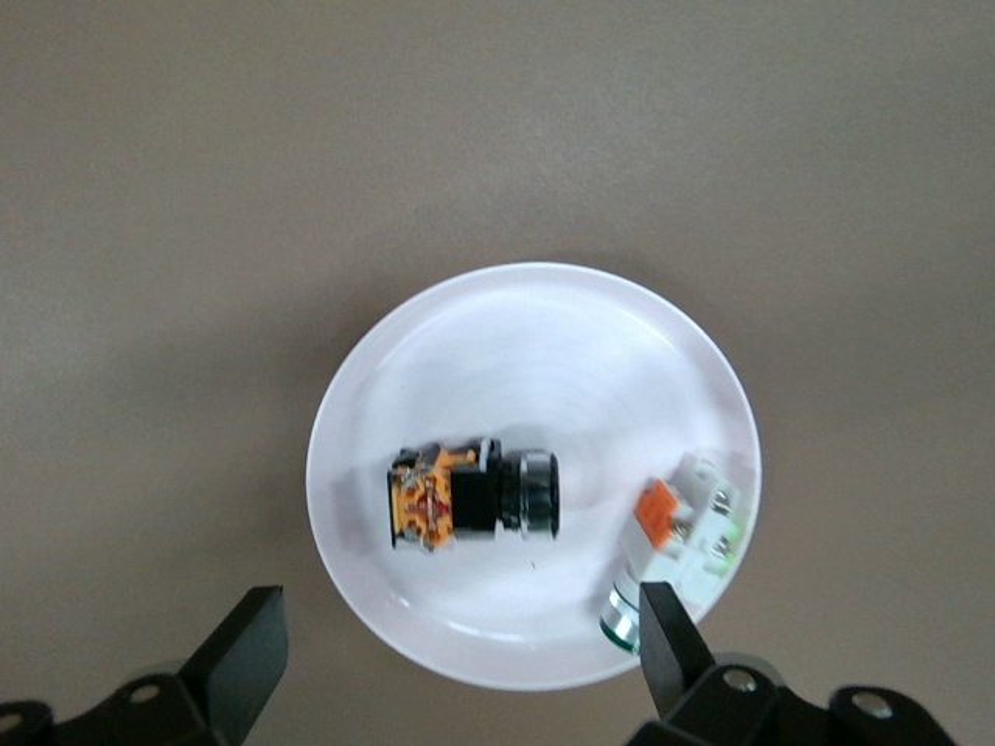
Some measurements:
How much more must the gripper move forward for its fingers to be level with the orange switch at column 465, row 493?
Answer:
0.069 m.
